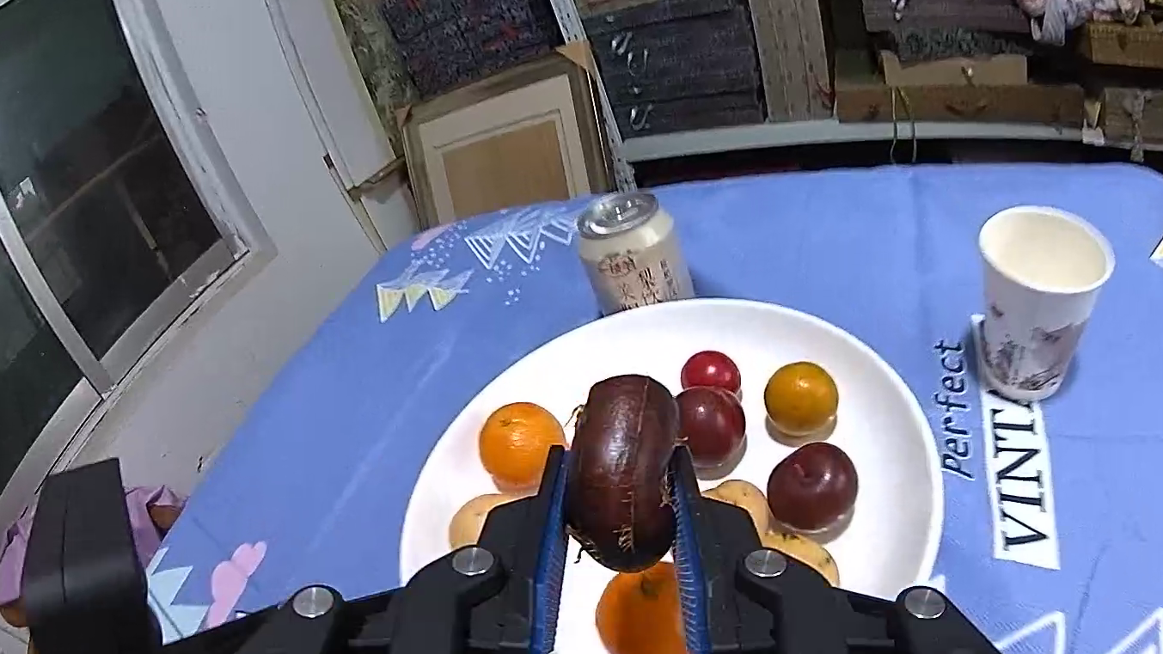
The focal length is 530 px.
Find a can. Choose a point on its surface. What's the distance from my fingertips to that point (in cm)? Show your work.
Where the fingertips would meet: at (624, 475), depth ≈ 12.9 cm
Can: at (628, 244), depth ≈ 31.5 cm
Ahead = object depth − fingertip depth = 31.5 − 12.9 = 18.6 cm
Right of the fingertips ≈ 0.4 cm
Down from the fingertips ≈ -8.7 cm
Total distance = √(ahead² + right² + down²) = √(18.6² + 0.4² + (-8.7)²) = 20.5 cm
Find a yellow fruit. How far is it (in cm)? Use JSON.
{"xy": [800, 392], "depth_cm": 23.8}
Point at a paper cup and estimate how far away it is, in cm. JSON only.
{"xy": [1049, 264], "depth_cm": 20.2}
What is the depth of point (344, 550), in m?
0.29
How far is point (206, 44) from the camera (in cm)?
89.2
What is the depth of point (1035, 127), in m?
0.86
